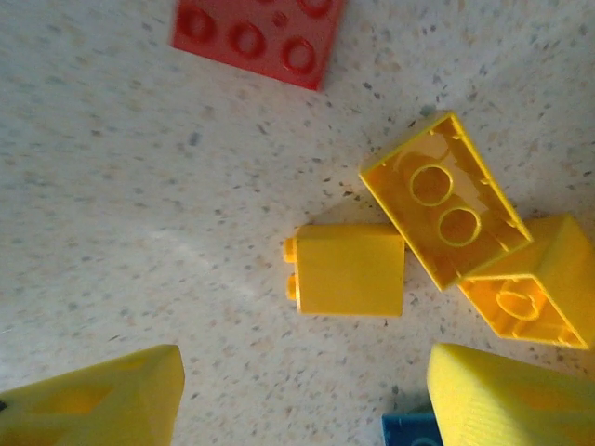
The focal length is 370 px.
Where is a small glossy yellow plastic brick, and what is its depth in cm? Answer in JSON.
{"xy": [351, 269], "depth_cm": 12.9}
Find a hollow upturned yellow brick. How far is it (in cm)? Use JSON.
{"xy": [446, 200], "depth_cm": 11.1}
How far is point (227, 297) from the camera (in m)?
0.16
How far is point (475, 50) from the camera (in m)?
0.12
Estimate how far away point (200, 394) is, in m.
0.18
